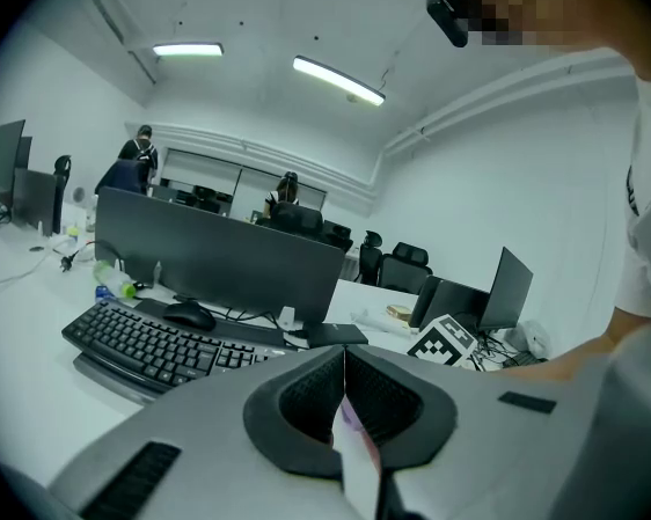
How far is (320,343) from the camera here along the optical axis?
0.422 metres

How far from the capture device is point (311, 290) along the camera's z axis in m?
0.488

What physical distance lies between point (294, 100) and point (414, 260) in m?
3.510

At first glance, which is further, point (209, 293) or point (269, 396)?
point (209, 293)

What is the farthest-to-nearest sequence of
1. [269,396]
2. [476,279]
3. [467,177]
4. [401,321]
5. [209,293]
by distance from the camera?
1. [467,177]
2. [476,279]
3. [401,321]
4. [209,293]
5. [269,396]

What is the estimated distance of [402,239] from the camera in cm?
244.0

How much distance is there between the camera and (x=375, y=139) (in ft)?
10.151

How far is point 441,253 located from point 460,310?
4.347 feet

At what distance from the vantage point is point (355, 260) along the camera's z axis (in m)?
3.454

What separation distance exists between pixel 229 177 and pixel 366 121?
9.278 feet

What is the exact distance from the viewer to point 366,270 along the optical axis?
203.4 centimetres

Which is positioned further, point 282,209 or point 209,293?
point 282,209

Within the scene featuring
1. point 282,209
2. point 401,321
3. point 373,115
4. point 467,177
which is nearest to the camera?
point 401,321

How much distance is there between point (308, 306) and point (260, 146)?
2.955 metres

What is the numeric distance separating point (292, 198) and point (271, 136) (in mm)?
1844

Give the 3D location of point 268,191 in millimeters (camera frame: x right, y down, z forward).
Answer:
(-1151, -1350, 3299)

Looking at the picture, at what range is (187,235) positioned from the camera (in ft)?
1.285

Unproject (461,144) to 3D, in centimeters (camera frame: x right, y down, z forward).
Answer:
(170.8, -150.9, 160.6)

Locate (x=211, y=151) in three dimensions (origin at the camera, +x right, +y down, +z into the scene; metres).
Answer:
(-2.306, -2.140, 2.871)

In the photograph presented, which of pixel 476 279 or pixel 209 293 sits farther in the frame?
pixel 476 279

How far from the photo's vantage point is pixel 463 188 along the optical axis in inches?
60.69

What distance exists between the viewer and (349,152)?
3.107 m

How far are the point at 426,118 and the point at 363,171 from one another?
1.675m
